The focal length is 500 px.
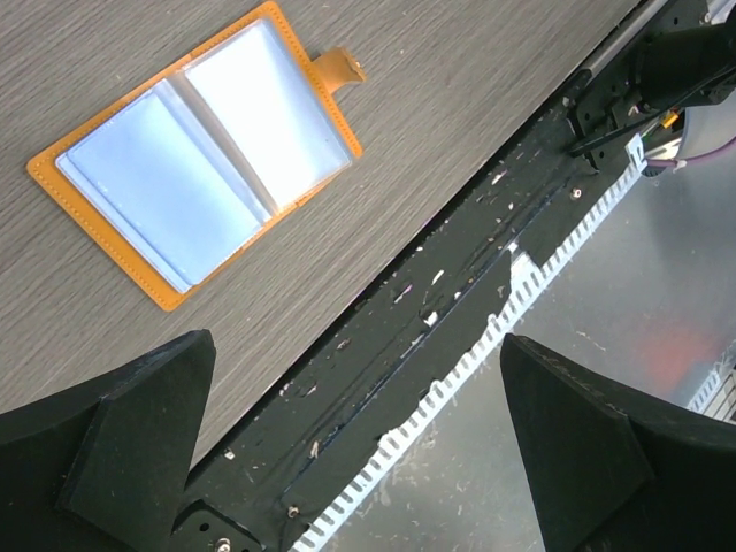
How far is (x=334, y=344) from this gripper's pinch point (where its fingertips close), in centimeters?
20.7

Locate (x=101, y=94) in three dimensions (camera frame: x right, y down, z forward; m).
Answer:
(-0.136, -0.092, 0.251)

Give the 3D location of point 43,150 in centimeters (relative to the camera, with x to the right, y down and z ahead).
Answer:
(-16.1, -6.2, 24.3)

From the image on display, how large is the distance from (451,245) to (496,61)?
14.2 cm

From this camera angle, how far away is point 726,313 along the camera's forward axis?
64.0cm

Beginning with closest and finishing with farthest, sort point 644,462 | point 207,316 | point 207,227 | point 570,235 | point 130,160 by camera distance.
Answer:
point 644,462 < point 130,160 < point 207,227 < point 207,316 < point 570,235

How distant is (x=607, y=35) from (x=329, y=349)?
1.171 feet

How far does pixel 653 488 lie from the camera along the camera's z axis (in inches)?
2.79

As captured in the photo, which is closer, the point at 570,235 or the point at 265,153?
the point at 265,153

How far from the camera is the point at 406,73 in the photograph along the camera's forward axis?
0.336 metres

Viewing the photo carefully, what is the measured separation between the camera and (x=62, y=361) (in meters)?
0.267

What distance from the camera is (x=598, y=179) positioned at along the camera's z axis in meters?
0.455

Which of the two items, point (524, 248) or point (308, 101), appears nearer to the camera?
point (308, 101)

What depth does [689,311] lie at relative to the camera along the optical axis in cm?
59.3

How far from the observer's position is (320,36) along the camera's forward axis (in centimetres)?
30.1

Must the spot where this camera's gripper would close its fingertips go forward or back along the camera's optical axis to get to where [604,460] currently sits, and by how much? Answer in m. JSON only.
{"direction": "back", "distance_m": 0.064}

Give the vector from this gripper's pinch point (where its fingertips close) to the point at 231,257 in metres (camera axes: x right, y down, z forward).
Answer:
(-0.078, -0.030, 0.148)

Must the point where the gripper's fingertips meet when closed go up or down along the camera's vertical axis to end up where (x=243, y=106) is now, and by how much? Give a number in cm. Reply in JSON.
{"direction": "up", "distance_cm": 11.3}

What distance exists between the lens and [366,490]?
0.394 metres

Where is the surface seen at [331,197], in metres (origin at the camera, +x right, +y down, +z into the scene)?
(-0.024, -0.052, 0.328)

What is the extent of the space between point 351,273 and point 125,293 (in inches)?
5.66

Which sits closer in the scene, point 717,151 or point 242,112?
point 242,112

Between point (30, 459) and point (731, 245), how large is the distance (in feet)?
2.429

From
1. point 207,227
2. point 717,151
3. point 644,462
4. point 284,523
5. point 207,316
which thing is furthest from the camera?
point 717,151

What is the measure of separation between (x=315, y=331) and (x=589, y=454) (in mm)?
264

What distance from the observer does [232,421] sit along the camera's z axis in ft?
1.070

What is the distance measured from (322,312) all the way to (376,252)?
0.057m
